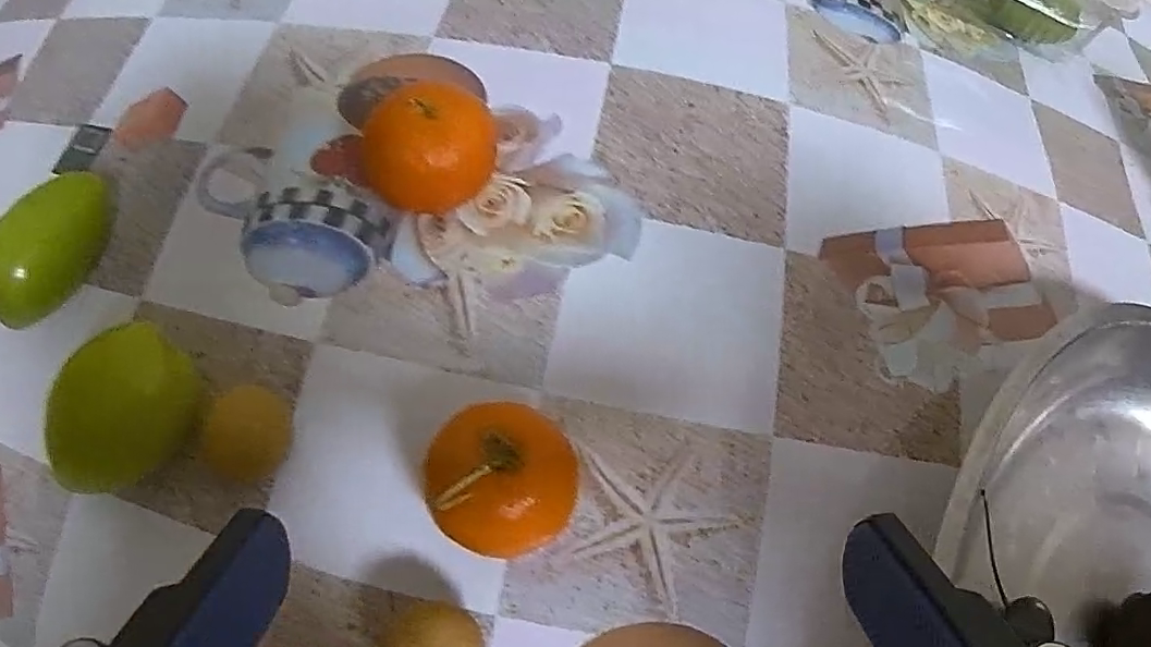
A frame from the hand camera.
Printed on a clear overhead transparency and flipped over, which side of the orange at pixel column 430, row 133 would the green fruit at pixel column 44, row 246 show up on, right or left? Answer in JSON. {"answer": "right"}
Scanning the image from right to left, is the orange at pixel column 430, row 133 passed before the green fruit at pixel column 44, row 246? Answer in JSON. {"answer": "yes"}
